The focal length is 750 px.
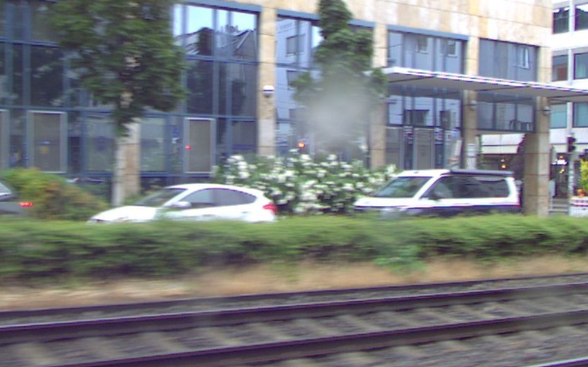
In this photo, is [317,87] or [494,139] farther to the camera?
[494,139]

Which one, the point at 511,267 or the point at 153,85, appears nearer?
the point at 511,267

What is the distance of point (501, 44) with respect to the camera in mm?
32128

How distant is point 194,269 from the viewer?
31.1 feet

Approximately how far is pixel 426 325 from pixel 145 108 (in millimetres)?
15537

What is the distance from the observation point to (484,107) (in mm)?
31605

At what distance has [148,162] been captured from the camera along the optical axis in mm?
22195

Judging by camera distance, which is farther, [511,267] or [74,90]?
[74,90]

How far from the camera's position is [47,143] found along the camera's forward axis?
66.0 feet

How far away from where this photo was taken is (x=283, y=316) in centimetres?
846

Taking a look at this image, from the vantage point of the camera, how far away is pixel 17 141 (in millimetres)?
19530

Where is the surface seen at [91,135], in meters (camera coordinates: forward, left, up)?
(21.01, 5.80, 1.32)

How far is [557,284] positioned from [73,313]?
7.35 m

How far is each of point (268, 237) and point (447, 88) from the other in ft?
69.3

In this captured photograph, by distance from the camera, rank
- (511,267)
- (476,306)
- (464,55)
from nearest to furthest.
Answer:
(476,306) → (511,267) → (464,55)

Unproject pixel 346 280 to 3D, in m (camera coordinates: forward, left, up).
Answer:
(10.41, -0.67, -1.28)

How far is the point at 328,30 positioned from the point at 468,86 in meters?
11.4

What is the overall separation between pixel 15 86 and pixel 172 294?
42.3 feet

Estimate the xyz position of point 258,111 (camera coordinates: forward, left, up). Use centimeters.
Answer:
(2438, 119, 223)

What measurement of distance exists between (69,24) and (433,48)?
52.8 ft

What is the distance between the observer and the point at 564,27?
5689cm

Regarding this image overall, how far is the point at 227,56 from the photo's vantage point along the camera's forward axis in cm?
2362

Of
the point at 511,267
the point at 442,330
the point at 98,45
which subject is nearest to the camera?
the point at 442,330
